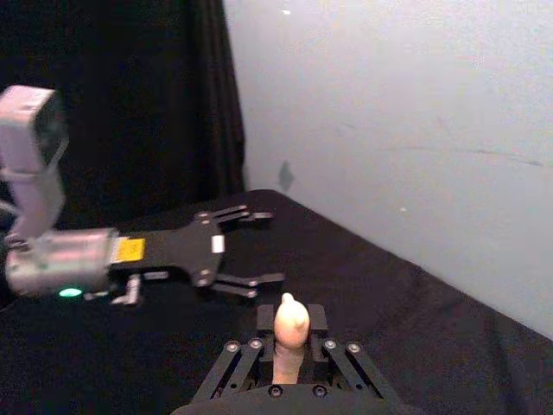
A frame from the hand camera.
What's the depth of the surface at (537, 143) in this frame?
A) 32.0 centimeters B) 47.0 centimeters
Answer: A
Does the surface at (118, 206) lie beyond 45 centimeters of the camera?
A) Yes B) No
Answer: A
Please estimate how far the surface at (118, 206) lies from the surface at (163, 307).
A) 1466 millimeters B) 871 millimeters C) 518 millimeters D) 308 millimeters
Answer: C
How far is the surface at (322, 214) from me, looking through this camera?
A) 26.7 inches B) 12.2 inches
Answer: A
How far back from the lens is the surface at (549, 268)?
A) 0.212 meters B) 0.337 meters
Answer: B
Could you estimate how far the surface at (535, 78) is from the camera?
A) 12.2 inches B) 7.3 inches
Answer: A
